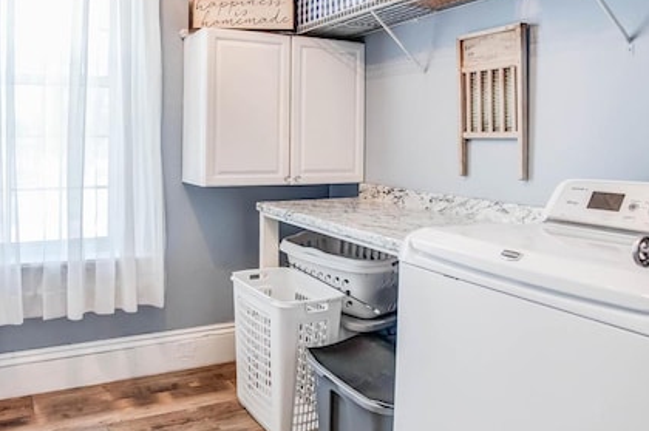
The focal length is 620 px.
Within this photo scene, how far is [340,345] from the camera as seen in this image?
2.21 m

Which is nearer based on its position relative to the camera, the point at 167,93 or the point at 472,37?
the point at 472,37

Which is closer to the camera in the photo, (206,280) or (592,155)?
(592,155)

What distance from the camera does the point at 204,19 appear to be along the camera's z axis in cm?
282

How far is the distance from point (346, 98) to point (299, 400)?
1459 millimetres

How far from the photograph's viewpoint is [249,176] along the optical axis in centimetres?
285

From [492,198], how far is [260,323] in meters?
1.00

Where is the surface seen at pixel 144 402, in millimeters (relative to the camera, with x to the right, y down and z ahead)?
(-793, 823, 2699)

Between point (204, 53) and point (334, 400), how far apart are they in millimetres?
1583

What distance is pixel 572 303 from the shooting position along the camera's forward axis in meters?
1.10

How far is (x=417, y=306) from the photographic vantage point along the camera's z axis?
4.88 feet

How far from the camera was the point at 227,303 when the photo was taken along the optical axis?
3225mm

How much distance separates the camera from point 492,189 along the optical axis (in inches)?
92.0

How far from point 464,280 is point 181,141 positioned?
199 cm

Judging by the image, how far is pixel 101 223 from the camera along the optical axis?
2.75 metres

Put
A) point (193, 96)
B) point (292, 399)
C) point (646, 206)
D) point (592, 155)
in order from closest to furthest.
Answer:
point (646, 206) → point (592, 155) → point (292, 399) → point (193, 96)

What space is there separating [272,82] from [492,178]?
111 cm

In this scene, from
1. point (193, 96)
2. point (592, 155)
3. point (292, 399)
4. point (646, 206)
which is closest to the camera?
point (646, 206)

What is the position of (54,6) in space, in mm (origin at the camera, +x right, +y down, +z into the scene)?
(-1120, -865, 2576)

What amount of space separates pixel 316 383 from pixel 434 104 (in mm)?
1232

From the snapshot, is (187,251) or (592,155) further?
(187,251)

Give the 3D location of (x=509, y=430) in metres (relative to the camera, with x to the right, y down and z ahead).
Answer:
(0.36, 0.42, 1.23)

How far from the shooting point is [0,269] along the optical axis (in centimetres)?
254
